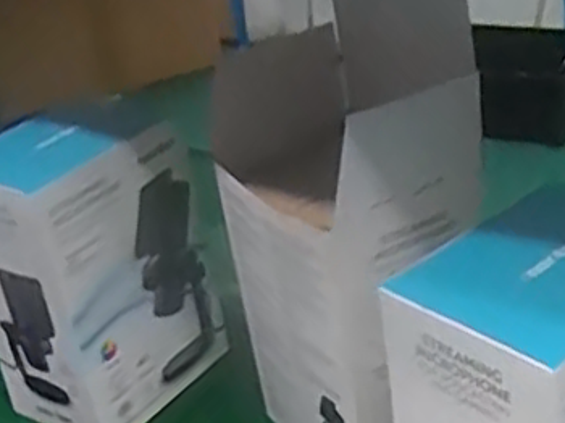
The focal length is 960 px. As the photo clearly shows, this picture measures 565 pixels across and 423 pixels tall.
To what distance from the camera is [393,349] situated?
1.681 ft

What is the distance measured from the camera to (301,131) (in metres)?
0.699

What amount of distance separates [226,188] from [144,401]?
22.8 centimetres

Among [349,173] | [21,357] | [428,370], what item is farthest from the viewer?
[21,357]

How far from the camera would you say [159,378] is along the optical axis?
2.667 feet

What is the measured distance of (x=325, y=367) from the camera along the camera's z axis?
0.637 metres

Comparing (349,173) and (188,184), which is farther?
(188,184)

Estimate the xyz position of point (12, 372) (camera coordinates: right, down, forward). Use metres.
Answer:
(-0.225, 0.134, 0.820)

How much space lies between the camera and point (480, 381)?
0.461m

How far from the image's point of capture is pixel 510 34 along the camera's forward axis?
1346mm

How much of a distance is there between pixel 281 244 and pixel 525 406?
8.46 inches

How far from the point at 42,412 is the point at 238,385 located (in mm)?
164

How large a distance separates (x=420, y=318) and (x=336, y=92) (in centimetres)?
26.2

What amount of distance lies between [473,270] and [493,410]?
75 mm

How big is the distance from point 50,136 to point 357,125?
12.47 inches

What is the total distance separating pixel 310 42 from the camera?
0.676m

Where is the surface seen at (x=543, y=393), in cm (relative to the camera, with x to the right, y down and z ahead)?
(12.0, 8.4, 43.4)

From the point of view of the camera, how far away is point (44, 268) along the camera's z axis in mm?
717

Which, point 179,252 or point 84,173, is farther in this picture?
point 179,252

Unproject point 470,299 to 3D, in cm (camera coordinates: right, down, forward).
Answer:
(9.6, 4.5, 48.4)

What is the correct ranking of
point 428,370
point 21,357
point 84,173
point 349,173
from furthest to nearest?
point 21,357, point 84,173, point 349,173, point 428,370

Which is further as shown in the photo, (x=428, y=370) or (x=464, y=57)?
(x=464, y=57)

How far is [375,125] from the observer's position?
0.542 m
